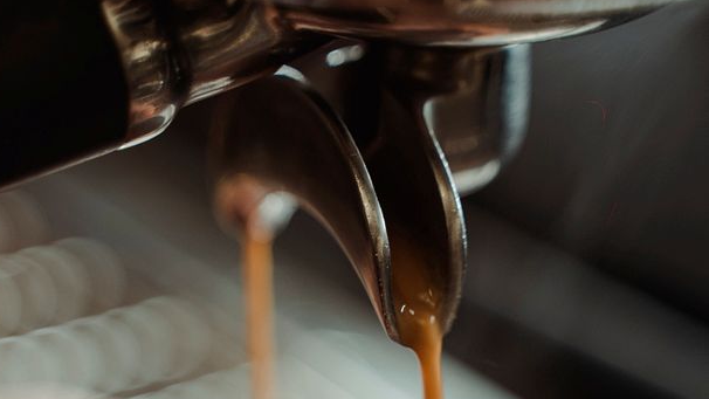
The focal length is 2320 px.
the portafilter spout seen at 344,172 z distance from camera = 0.373m
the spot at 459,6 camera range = 0.335m
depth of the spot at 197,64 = 0.366m
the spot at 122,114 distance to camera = 0.360m
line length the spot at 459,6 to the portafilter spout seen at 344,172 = 0.046m
